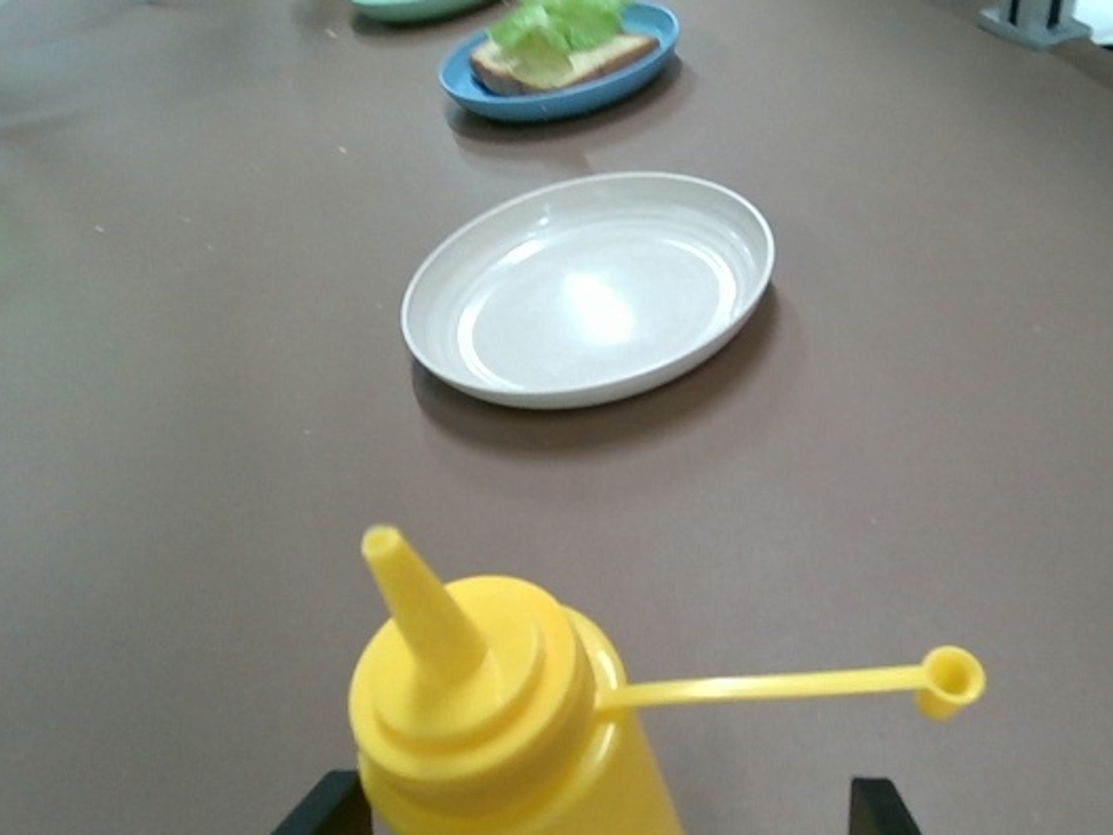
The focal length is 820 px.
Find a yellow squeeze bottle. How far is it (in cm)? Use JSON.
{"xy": [528, 789], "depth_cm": 12.1}
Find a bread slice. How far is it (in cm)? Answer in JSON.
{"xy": [500, 72], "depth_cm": 64.6}
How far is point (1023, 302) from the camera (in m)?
0.40
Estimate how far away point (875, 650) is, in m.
0.29
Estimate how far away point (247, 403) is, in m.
0.44
